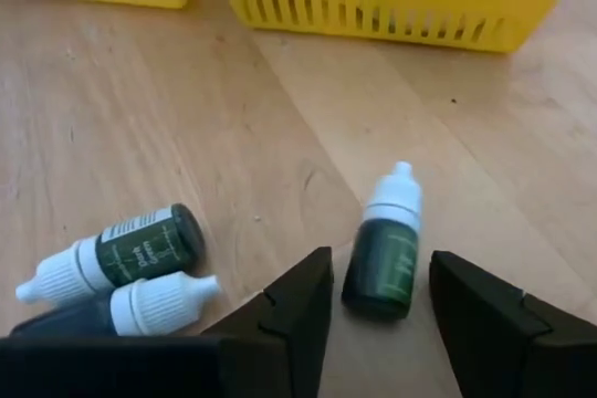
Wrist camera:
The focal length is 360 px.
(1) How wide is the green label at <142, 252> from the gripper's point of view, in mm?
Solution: 21 mm
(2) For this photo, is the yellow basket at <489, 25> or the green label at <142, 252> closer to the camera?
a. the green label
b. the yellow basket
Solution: a. the green label
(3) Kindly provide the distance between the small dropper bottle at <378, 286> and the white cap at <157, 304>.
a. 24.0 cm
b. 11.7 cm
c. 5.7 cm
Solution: c. 5.7 cm
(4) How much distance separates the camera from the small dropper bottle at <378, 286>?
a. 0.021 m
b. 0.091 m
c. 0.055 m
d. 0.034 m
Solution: b. 0.091 m
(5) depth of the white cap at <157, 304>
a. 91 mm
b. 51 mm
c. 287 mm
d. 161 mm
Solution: a. 91 mm
